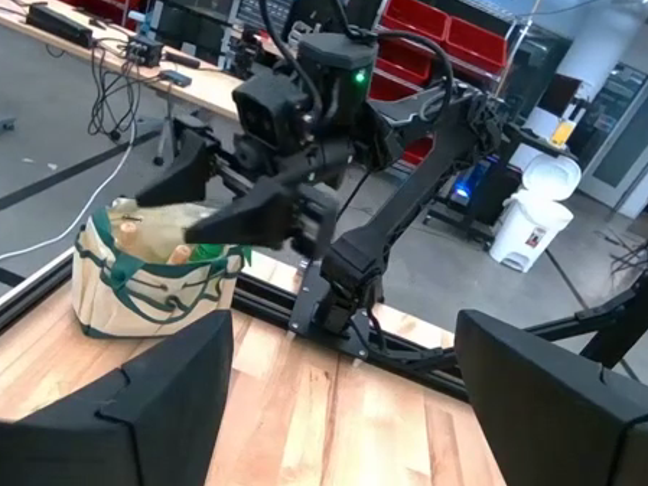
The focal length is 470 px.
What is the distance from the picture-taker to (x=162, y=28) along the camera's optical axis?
2.75 meters

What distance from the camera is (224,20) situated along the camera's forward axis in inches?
110.47

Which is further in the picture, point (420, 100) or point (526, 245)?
point (526, 245)

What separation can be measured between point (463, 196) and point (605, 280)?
5.515ft

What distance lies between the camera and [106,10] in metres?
3.55

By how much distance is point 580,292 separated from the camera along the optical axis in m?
3.91

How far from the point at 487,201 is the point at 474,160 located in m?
3.46

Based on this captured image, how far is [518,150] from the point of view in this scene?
3.75 metres

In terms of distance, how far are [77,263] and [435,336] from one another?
23.49 inches

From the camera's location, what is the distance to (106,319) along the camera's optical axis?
52.5 centimetres

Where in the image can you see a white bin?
(533, 222)

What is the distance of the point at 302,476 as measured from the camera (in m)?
0.50

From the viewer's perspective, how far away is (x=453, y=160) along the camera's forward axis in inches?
25.54

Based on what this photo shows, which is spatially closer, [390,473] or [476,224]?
[390,473]

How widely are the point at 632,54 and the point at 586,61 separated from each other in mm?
505

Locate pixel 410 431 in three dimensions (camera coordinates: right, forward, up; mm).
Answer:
(115, 622, -253)

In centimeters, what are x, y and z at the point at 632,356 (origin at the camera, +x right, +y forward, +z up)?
(214.3, 328.4, -79.4)

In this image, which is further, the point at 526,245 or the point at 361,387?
the point at 526,245
